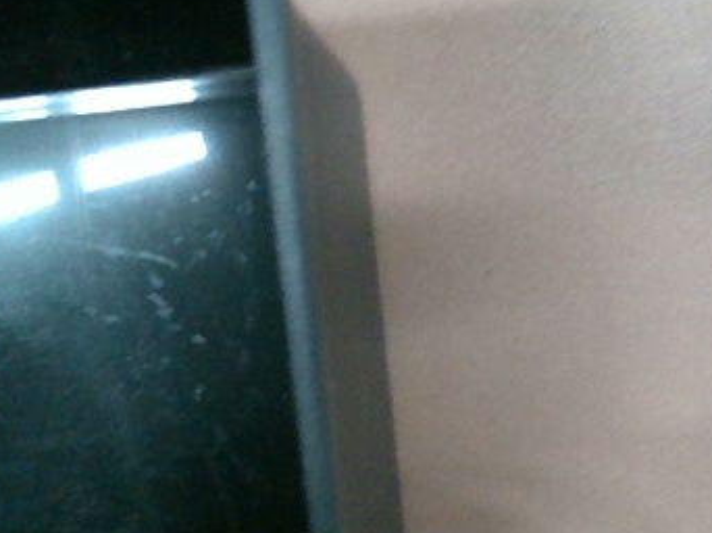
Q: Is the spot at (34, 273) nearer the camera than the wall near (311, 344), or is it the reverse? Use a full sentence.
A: When the spot at (34, 273) and the wall near (311, 344) are compared by distance to the camera, the closer is the wall near (311, 344).
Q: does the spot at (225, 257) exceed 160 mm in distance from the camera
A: yes
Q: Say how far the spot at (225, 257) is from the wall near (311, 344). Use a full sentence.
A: As the crow flies, the spot at (225, 257) to the wall near (311, 344) is 104 mm.
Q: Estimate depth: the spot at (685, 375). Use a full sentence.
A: The spot at (685, 375) appears at a camera distance of 199 mm.
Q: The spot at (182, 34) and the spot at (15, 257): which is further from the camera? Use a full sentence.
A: Comparing the spot at (15, 257) and the spot at (182, 34), the more distant object is the spot at (15, 257).
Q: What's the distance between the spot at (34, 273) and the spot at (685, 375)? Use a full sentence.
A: A string stretched from the spot at (34, 273) to the spot at (685, 375) would measure 171 mm.
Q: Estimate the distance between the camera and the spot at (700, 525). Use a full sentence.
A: The distance between the lens and the spot at (700, 525) is 204 mm.
